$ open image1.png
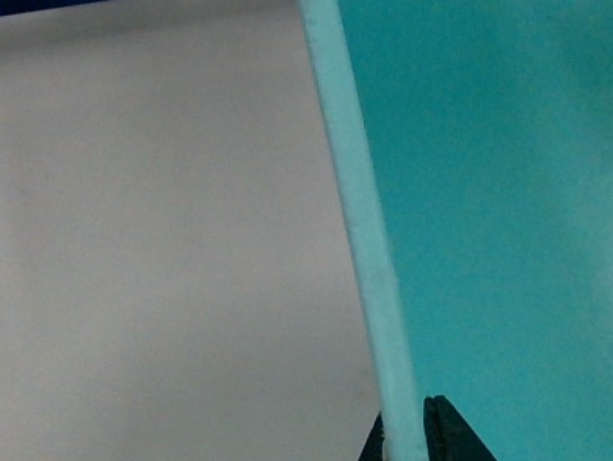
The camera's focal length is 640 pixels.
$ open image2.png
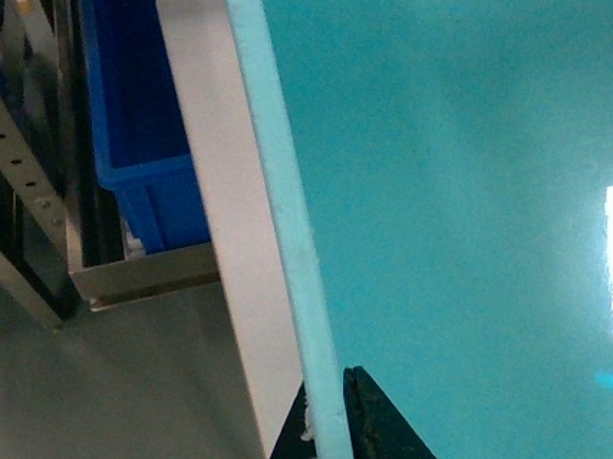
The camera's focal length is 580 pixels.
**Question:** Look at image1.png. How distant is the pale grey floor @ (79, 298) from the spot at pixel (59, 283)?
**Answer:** 0.017 m

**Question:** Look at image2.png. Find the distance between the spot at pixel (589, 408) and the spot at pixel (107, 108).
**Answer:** 0.713 m

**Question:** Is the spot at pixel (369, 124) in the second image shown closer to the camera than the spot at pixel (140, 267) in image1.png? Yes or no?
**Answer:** yes

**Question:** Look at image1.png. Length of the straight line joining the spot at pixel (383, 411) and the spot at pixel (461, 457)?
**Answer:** 0.013 m

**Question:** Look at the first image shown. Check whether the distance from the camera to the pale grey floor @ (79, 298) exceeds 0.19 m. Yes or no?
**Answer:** yes

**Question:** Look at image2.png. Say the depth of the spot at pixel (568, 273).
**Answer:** 0.175 m

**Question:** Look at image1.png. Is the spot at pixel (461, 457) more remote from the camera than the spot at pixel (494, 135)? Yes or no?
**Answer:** no

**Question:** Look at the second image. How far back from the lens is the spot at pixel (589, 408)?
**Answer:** 0.168 m

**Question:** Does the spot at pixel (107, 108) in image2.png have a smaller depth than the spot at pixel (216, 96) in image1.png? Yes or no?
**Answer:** no

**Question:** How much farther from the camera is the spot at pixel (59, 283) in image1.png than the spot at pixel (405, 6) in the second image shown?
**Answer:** 0.179 m

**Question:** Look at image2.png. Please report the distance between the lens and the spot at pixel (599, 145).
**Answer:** 0.184 m

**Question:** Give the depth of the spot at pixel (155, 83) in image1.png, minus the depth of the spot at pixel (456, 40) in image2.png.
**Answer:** 0.236 m

